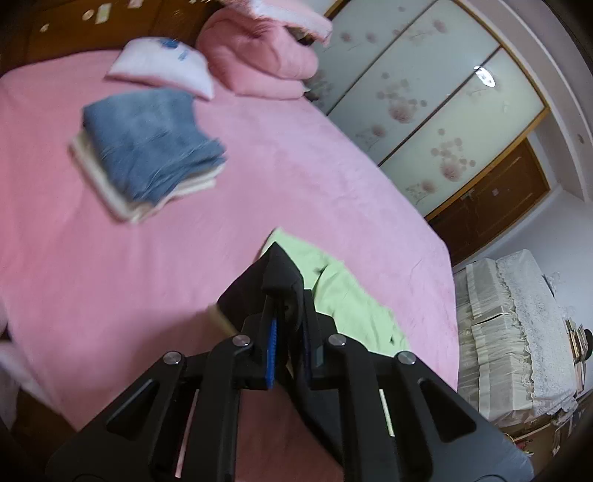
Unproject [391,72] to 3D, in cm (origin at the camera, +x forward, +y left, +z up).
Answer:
(194.9, -114.7, 195.2)

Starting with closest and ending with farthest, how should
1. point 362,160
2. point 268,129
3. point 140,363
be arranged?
1. point 140,363
2. point 268,129
3. point 362,160

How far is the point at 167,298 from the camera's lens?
340 millimetres

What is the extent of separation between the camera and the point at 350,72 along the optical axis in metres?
2.22

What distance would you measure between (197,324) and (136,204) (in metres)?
0.24

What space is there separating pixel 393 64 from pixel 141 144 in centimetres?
283.9

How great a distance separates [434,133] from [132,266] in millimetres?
2779

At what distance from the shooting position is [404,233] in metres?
1.15

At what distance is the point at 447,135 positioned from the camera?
190.0 cm

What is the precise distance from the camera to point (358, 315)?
23.20 inches

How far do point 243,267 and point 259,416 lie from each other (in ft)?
0.99

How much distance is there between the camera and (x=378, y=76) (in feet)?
6.75

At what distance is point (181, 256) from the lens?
399mm

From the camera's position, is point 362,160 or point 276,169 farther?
point 362,160

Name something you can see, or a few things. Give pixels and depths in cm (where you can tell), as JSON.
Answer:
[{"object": "pale pink pillow", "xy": [162, 67], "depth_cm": 55.5}, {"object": "light green cloth", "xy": [345, 292], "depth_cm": 60.5}, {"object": "pink plush bed cover", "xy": [129, 259], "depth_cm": 33.0}, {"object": "heaped pink quilt", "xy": [259, 62], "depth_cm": 97.1}, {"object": "black fabric garment", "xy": [274, 281]}]

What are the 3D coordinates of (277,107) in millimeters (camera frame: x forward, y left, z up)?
(1156, 96, 759)

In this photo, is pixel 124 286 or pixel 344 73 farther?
pixel 344 73

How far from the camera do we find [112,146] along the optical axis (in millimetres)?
304
